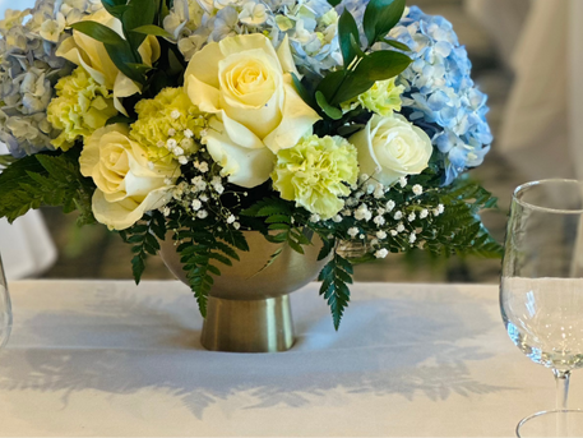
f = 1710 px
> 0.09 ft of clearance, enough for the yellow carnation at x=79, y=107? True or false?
False.
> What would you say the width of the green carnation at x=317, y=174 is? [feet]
Approximately 0.2 ft.
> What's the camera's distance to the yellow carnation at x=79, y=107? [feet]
Approximately 4.5 ft.
